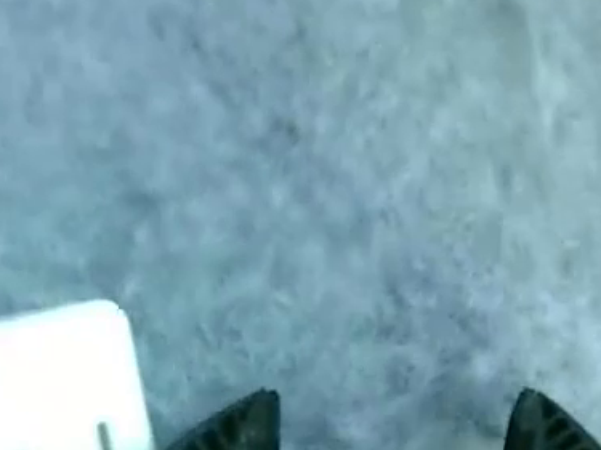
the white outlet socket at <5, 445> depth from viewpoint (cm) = 9.7
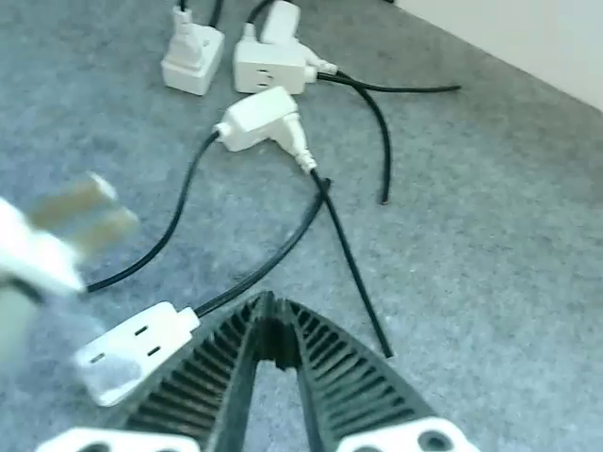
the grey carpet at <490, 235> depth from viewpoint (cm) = 30.6
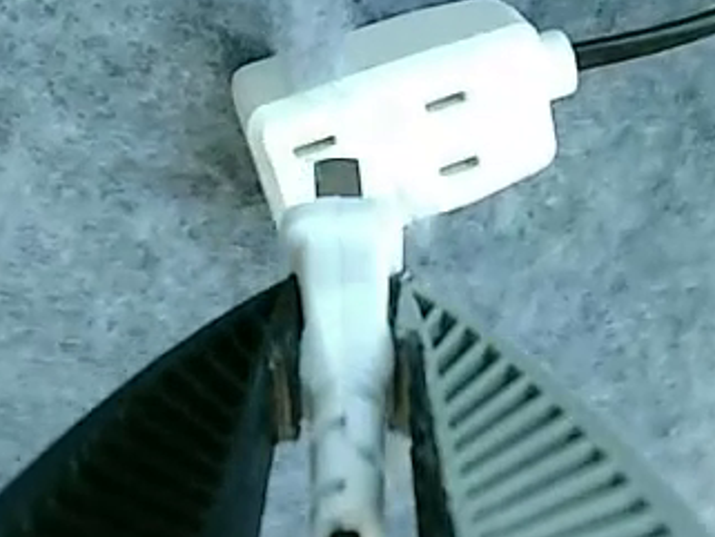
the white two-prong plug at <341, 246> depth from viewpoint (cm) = 13.2
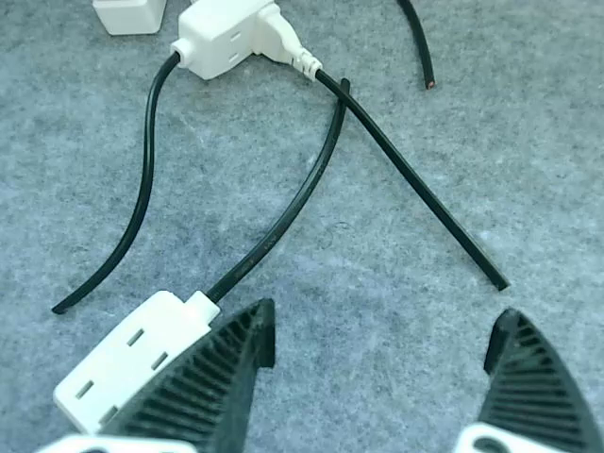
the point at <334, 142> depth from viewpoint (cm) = 19.5
